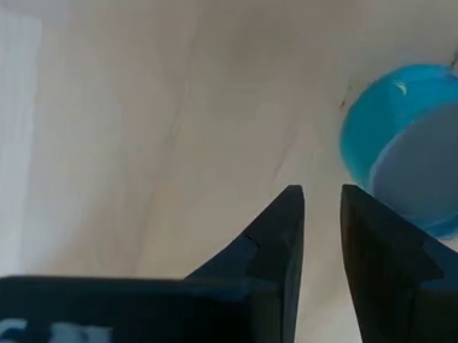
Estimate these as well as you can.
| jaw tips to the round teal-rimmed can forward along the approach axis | 3.0 centimeters. |
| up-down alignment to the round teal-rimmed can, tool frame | 0.7 centimeters up. |
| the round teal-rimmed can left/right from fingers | 4.3 centimeters right. |
